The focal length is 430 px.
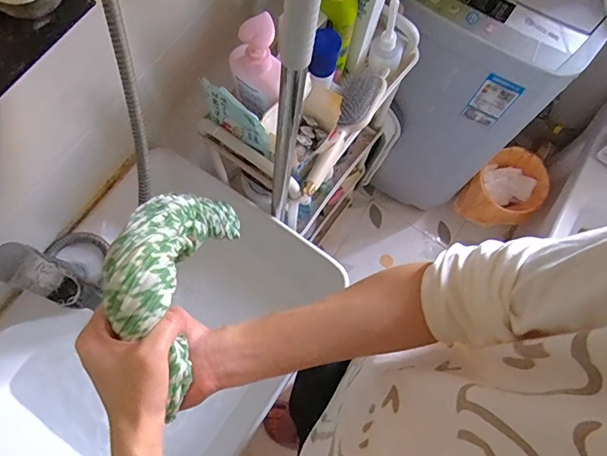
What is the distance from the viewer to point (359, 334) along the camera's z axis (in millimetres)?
344

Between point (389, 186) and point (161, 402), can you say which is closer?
point (161, 402)

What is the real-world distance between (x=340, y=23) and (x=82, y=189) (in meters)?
0.39

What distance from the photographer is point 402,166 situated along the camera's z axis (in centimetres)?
109.7

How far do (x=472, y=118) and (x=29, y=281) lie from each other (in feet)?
2.46

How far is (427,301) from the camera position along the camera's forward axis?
1.091ft

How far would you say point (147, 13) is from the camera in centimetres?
51.4

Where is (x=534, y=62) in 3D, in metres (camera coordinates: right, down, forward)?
(0.342, -0.246, 0.644)

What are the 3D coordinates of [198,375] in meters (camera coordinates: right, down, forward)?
(-0.084, 0.119, 0.351)

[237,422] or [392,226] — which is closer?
[237,422]

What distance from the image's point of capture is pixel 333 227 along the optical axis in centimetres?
128.0

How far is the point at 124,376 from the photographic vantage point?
11.54 inches

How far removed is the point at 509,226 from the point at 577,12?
0.62 meters

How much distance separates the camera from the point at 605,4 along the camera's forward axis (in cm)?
63.6

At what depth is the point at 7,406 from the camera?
1.846ft

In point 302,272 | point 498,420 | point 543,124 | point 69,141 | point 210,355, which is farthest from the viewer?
point 543,124

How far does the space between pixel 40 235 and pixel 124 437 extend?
347mm

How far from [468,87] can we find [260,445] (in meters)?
0.94

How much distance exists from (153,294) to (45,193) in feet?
1.01

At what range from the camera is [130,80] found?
397 millimetres

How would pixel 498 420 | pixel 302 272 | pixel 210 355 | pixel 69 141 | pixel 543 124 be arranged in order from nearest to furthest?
1. pixel 498 420
2. pixel 210 355
3. pixel 69 141
4. pixel 302 272
5. pixel 543 124

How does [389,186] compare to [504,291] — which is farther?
[389,186]

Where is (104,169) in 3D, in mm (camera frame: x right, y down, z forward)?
(-263, -77, 575)
